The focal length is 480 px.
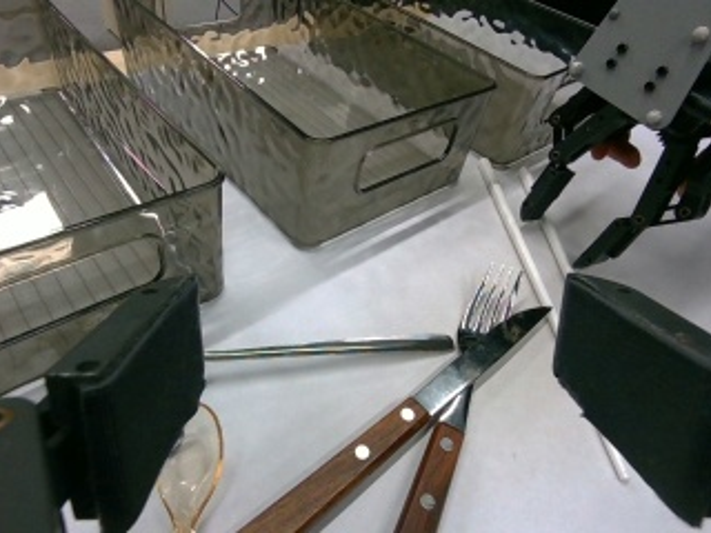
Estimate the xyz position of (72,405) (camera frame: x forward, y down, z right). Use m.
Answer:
(0.062, 0.018, -0.037)

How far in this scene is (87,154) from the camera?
320 mm

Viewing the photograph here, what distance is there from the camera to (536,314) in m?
0.273

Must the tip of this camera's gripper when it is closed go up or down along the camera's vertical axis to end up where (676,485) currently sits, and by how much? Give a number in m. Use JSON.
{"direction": "down", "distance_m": 0.025}

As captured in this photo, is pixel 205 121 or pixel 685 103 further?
pixel 205 121

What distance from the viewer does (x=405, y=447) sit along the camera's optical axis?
0.210 meters

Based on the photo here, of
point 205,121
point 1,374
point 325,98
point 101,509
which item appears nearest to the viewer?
point 101,509

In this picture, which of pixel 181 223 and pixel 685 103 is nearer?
pixel 181 223

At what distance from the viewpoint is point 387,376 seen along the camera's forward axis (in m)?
0.238

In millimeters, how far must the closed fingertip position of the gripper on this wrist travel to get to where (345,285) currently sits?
163

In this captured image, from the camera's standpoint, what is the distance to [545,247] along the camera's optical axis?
12.87 inches

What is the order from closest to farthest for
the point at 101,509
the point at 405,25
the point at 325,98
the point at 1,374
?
the point at 101,509 → the point at 1,374 → the point at 405,25 → the point at 325,98

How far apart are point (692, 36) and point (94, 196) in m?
0.322

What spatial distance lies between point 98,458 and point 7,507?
0.017 metres

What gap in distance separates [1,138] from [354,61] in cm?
26.8

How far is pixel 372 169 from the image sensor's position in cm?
35.3

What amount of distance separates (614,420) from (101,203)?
0.293 metres

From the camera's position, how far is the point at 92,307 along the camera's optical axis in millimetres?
201

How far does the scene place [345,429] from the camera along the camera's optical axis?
0.215 m

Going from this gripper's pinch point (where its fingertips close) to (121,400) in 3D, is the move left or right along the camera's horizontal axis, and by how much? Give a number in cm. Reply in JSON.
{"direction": "left", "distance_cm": 3.8}

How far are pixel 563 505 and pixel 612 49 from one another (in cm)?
22.0

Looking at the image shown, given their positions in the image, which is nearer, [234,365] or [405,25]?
[234,365]

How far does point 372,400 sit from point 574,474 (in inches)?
3.75

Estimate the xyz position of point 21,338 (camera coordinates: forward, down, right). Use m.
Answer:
(0.186, 0.029, -0.132)

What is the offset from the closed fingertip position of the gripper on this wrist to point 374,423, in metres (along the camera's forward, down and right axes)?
(0.106, 0.064, 0.002)

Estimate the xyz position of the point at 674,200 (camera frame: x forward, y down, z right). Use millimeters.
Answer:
(272, -37, 177)

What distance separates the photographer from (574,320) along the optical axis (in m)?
0.093
